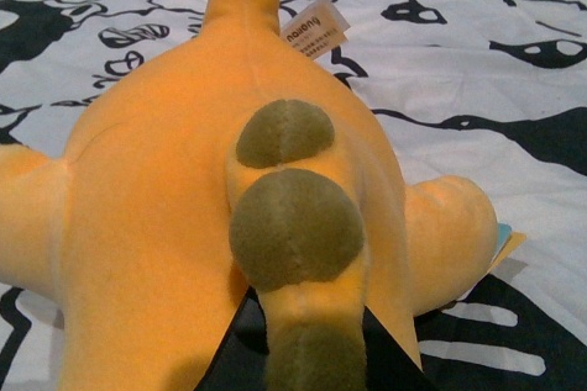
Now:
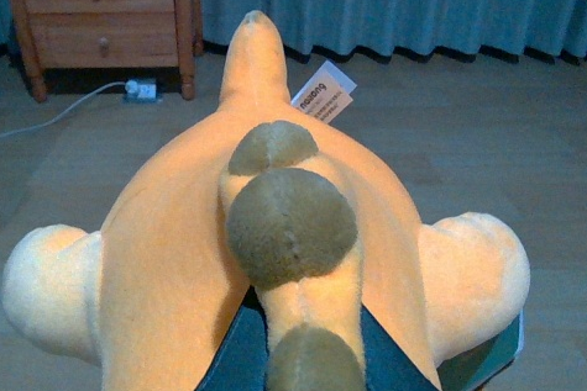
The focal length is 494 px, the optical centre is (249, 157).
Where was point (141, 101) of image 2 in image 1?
hidden
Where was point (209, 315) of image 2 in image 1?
moved
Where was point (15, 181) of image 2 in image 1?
hidden
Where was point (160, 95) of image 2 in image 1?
hidden
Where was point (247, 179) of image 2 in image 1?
moved
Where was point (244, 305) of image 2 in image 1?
on the gripper
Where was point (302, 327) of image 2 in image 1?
moved
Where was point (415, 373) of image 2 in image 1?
on the gripper
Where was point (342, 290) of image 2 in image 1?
on the gripper
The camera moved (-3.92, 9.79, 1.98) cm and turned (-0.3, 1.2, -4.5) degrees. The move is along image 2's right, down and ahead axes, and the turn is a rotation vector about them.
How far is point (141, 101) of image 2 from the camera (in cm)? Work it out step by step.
Match in image 1: hidden, so can't triangulate
Estimated depth ≈ 137.3 cm
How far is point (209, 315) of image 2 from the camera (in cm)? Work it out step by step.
Match in image 1: it moved, so can't triangulate
Estimated depth ≈ 9.3 cm
